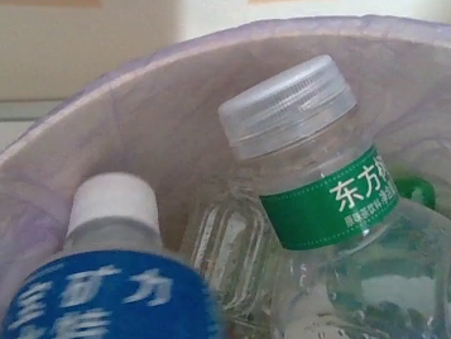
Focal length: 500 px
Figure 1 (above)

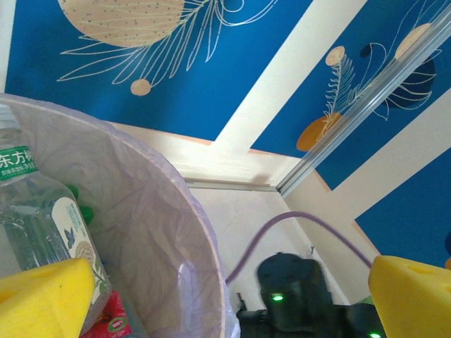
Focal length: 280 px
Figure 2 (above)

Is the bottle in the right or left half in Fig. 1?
right

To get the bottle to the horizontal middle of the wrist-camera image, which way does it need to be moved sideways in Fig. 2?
right

